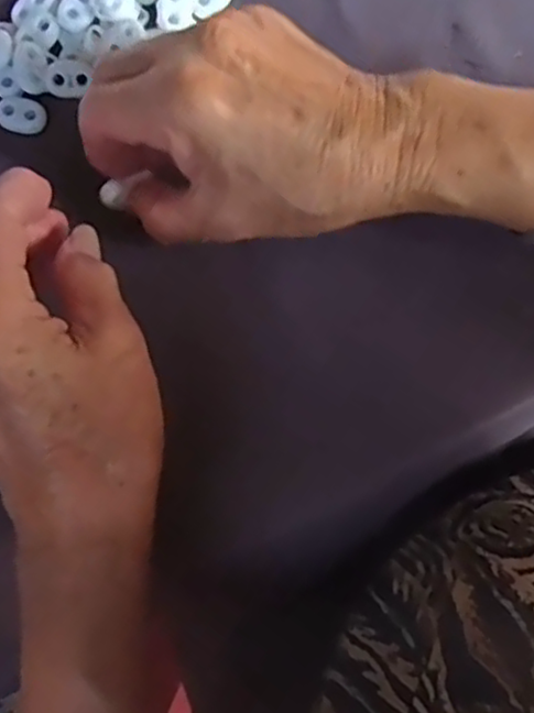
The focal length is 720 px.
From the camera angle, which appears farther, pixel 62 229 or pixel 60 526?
pixel 62 229

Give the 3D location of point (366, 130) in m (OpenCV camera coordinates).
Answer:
(0.035, -0.079, 0.256)

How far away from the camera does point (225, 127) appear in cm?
24.9

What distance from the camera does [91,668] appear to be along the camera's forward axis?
217mm

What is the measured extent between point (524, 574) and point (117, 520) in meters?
0.17

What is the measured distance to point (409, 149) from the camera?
0.847ft

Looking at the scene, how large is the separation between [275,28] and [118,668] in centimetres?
23.0

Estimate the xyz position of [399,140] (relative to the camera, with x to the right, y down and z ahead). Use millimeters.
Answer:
(46, -76, 258)

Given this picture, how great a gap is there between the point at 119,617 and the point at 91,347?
3.39 inches

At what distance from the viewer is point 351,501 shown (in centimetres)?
30.3

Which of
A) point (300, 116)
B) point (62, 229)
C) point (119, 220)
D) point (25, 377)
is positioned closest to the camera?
point (25, 377)

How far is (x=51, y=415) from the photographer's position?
21.9 centimetres

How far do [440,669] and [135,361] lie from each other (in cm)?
16.7

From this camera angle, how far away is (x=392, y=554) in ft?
1.12

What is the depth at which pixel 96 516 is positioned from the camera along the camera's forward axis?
8.61 inches

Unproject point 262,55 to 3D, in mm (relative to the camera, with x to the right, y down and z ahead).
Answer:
(-2, -103, 251)

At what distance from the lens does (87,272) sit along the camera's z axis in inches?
10.22

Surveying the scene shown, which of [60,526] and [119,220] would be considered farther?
[119,220]

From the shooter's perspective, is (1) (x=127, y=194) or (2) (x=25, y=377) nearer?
(2) (x=25, y=377)

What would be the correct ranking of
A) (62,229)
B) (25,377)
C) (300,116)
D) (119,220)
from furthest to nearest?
1. (119,220)
2. (62,229)
3. (300,116)
4. (25,377)

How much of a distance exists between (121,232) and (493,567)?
21.1cm

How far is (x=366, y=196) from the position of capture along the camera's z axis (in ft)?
0.86

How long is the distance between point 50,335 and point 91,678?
0.350 feet
